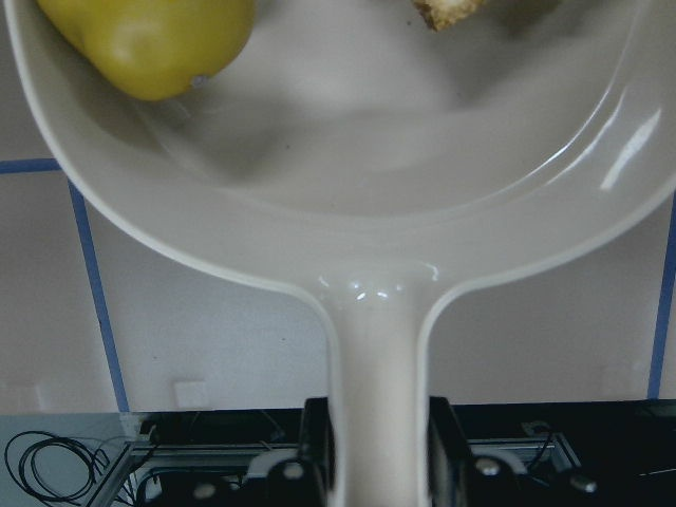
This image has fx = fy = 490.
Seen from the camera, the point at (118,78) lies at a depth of 16 cm.
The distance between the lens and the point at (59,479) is 148 cm.
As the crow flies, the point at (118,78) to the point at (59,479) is 172 cm.
